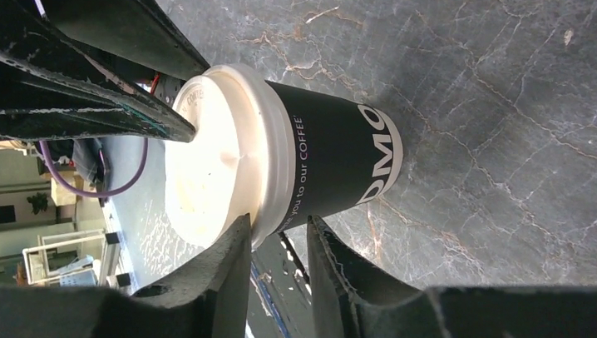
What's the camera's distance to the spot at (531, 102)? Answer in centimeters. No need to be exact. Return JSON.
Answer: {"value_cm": 17}
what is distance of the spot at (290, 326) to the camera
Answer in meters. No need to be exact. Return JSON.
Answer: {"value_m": 0.32}
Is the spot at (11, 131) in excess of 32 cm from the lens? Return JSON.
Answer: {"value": false}
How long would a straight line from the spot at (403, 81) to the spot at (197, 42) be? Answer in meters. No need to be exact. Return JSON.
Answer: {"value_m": 0.29}
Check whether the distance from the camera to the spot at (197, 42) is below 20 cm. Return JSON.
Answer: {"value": false}
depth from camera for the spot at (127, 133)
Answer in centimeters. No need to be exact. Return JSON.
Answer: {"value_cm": 16}
